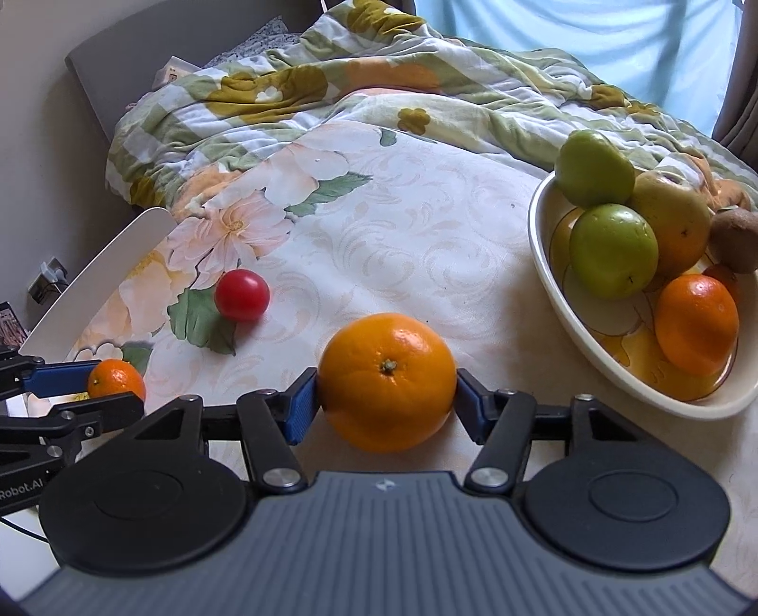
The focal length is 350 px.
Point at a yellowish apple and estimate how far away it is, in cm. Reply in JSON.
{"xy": [678, 223], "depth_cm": 14.3}
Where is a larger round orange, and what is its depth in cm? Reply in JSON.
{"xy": [386, 382], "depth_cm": 10.8}
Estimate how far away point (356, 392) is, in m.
0.11
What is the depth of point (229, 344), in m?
0.18
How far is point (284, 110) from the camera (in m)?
0.74
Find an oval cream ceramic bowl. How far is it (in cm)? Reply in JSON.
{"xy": [611, 375], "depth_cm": 12.6}
